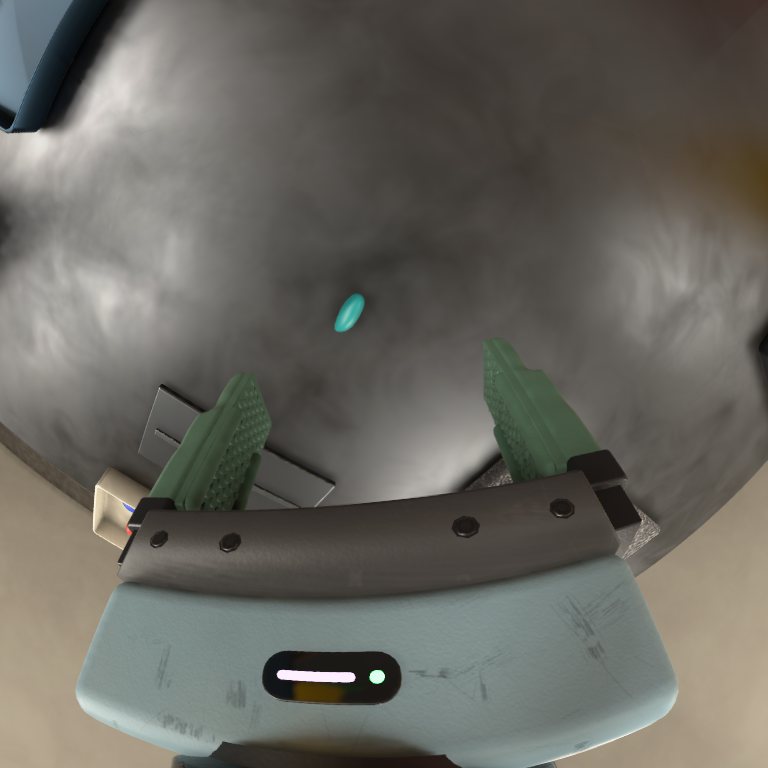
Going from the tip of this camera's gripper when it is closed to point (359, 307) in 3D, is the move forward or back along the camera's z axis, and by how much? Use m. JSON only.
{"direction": "forward", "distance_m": 0.043}

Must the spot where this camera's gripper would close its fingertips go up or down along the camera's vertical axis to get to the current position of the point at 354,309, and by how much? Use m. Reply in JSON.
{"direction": "up", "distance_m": 0.040}

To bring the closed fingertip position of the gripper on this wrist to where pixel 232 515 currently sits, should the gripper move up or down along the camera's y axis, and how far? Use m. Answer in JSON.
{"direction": "down", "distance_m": 0.026}

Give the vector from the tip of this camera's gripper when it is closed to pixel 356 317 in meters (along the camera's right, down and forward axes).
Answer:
(-0.009, -0.036, 0.046)

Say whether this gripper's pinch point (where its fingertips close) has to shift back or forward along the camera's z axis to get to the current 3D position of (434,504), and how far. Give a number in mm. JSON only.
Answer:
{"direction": "back", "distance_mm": 89}

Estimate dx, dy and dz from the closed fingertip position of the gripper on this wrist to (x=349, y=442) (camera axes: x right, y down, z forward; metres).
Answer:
(-0.018, 0.041, 0.102)

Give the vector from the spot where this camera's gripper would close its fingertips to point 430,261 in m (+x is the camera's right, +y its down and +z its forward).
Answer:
(0.031, -0.067, 0.040)

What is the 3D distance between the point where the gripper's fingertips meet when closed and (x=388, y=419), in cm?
9.6

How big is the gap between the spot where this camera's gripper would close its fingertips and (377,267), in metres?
0.076

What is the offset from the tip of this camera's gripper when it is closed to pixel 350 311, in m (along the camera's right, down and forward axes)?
(-0.012, -0.039, 0.043)

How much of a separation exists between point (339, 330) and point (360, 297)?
0.023m

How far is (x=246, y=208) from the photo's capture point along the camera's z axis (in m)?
0.175

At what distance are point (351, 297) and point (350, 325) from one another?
1.5 cm

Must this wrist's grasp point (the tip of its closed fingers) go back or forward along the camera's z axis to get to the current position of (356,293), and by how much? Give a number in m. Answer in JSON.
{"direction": "forward", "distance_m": 0.049}

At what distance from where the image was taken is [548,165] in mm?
164

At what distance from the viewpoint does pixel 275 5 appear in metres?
0.114

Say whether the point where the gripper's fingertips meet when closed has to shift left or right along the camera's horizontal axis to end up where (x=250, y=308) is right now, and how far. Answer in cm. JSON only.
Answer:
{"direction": "left", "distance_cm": 7.3}

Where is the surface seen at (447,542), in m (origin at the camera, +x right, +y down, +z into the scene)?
(0.010, 0.026, 0.056)

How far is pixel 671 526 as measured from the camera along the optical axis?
34.8cm
